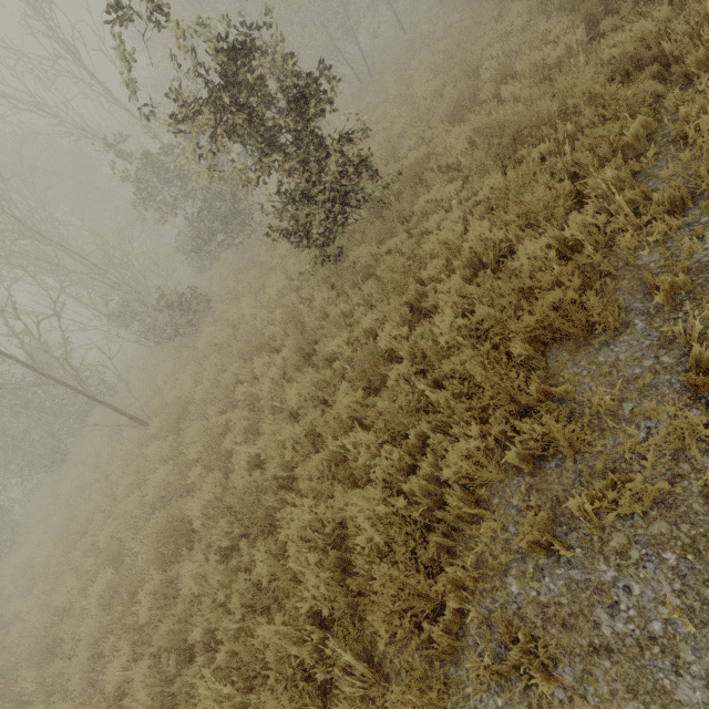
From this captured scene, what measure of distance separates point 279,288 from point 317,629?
7408 millimetres

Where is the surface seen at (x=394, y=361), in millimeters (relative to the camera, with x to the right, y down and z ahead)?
(609, 108, 5336)

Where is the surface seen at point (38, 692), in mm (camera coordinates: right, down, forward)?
(-5684, 6082, 6371)

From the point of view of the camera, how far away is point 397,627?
9.58ft

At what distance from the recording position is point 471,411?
3.79 m

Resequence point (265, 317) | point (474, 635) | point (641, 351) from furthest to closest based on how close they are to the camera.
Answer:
point (265, 317)
point (641, 351)
point (474, 635)

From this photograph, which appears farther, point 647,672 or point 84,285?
point 84,285

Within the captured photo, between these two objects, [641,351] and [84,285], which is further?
[84,285]

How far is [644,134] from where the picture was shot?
4.24 m

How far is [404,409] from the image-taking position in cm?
420

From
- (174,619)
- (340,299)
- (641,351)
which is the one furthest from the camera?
(340,299)

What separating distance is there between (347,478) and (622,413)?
3.11m

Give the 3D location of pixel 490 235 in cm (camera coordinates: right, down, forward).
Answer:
(181, -159, 474)

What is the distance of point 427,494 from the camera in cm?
352

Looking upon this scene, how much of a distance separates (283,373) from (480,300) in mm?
4091

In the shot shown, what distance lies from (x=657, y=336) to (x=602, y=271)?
1044 mm

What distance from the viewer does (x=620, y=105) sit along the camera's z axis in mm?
4910

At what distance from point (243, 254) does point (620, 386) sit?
1511 cm

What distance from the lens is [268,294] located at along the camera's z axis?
31.8 feet

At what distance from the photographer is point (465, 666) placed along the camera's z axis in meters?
2.58

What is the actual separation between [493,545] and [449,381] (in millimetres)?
1751

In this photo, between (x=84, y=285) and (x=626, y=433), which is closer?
(x=626, y=433)

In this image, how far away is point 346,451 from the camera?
473 cm
